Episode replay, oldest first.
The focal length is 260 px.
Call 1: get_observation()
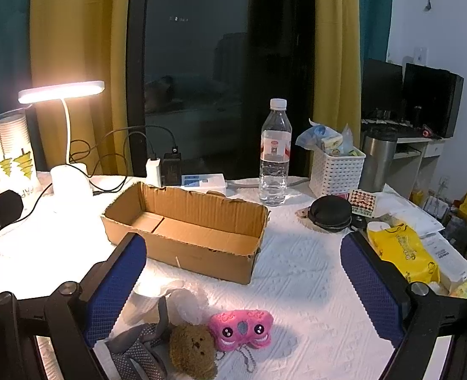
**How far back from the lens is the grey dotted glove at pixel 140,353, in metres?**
0.239

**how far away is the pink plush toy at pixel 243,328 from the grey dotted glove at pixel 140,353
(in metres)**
0.122

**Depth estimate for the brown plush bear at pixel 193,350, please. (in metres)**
0.234

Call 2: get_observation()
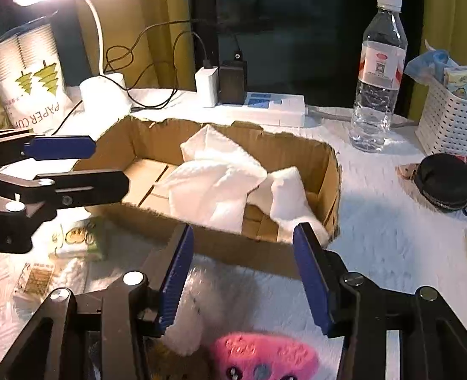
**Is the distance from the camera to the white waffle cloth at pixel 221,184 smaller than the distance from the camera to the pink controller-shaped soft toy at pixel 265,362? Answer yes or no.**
no

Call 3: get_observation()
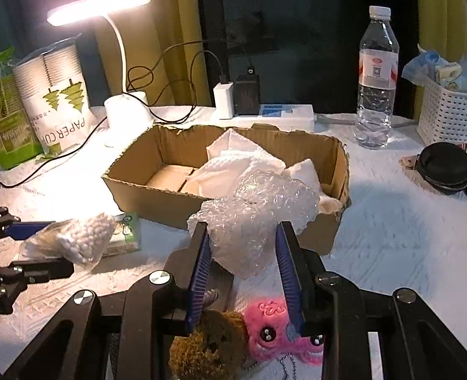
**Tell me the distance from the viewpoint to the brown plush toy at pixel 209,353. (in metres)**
0.152

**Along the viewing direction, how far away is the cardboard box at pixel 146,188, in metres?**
0.252

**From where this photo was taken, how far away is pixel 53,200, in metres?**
0.347

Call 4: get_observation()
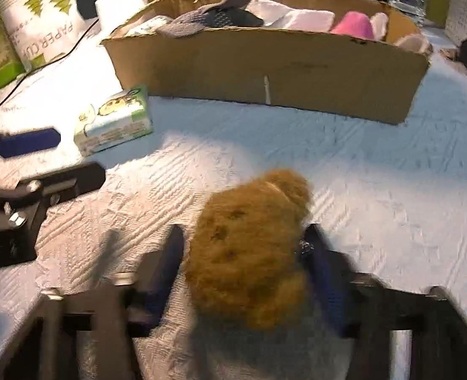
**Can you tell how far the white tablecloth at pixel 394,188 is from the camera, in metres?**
0.139

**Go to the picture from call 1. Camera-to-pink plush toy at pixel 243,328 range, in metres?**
0.273

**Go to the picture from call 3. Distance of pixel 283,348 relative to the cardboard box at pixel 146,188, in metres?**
0.191

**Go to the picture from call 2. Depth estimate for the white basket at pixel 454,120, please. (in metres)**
0.262

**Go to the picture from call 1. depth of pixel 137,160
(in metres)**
0.856

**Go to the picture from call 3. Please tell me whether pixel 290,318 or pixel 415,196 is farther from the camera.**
pixel 415,196

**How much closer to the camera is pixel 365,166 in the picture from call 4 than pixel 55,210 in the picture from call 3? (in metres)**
0.176

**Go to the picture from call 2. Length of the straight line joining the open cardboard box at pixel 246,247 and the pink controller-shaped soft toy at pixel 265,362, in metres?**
0.086

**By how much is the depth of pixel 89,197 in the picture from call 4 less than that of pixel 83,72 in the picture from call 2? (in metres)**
0.403

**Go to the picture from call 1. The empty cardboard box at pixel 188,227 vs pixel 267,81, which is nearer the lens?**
empty cardboard box at pixel 188,227

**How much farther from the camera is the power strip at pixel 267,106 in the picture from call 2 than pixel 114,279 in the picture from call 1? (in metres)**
0.317

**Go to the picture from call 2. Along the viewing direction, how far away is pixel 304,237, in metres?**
0.107

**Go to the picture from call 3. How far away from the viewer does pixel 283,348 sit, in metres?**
0.163

